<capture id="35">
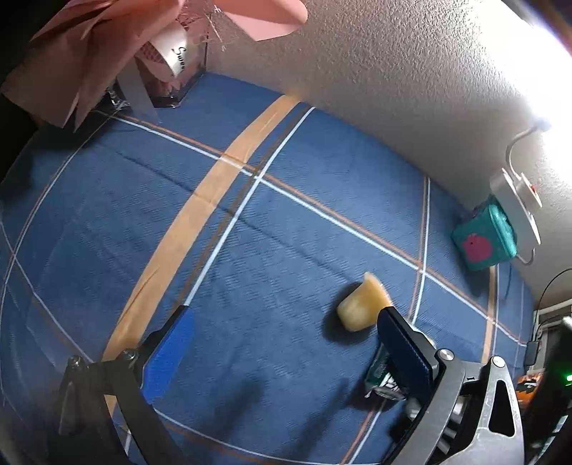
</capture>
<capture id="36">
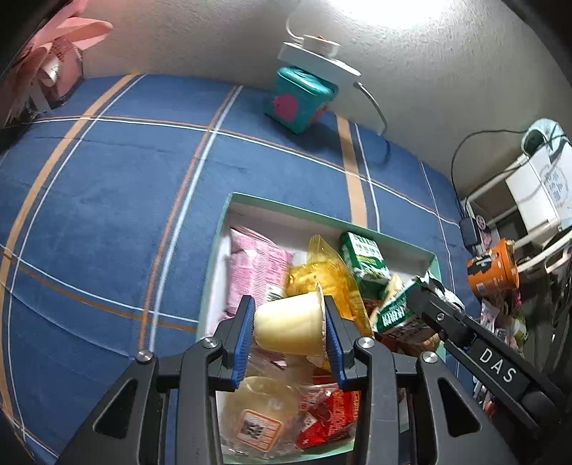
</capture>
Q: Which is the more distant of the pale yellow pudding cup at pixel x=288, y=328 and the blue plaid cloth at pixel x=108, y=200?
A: blue plaid cloth
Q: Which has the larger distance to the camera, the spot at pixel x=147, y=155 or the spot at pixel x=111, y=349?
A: spot at pixel x=147, y=155
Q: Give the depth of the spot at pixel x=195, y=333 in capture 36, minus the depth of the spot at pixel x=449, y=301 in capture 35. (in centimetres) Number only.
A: -4.7
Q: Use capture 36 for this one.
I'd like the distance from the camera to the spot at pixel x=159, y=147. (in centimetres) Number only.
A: 21.4
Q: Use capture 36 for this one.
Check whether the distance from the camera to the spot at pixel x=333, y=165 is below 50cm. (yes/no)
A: Yes.
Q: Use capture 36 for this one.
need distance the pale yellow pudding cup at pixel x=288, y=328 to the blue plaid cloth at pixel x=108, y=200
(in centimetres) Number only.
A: 21.6
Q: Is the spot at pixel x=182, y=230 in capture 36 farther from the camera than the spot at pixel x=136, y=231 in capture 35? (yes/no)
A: Yes.
